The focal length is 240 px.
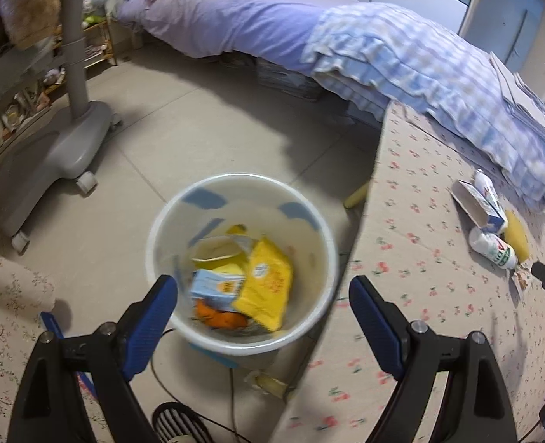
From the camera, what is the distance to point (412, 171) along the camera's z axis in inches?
11.65

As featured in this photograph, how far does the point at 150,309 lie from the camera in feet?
0.259

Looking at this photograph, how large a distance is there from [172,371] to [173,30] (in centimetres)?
118.3

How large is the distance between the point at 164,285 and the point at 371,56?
497 mm

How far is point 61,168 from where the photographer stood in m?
0.484

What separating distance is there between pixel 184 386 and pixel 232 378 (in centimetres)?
10.3

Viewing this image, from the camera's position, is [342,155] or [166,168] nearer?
[166,168]

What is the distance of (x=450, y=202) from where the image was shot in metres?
0.281

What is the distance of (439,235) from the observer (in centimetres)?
25.0

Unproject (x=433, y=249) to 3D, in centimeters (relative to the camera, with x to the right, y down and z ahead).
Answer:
(19.4, 3.5, 23.9)

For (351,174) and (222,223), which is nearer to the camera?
(222,223)

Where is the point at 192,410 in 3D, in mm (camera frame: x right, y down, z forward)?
(-155, 384, 349)

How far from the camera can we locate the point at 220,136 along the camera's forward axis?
0.711 metres

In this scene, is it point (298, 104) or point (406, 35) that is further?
point (298, 104)

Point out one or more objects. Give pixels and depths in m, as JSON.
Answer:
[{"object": "yellow packet", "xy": [267, 283], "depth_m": 0.274}, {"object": "trash bin", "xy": [323, 243], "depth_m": 0.237}]

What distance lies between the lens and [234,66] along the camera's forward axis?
936mm

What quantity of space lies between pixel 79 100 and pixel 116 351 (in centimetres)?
84.2

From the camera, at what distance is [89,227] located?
51.0cm
